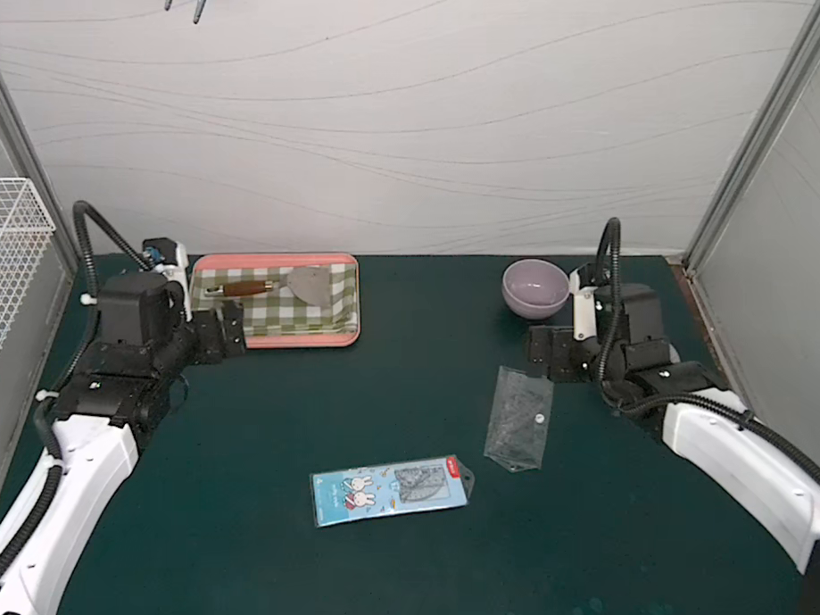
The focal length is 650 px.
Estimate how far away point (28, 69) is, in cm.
96.4
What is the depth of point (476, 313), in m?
1.191
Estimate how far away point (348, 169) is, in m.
1.126
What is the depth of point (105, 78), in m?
0.982
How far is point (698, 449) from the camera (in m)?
0.581
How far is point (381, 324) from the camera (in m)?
1.127
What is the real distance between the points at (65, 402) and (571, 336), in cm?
56.3
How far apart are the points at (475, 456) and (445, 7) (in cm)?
64.5
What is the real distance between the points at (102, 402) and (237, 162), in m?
0.626
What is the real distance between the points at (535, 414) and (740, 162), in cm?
55.3
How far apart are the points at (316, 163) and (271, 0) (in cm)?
28.4
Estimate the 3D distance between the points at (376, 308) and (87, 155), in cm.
54.3
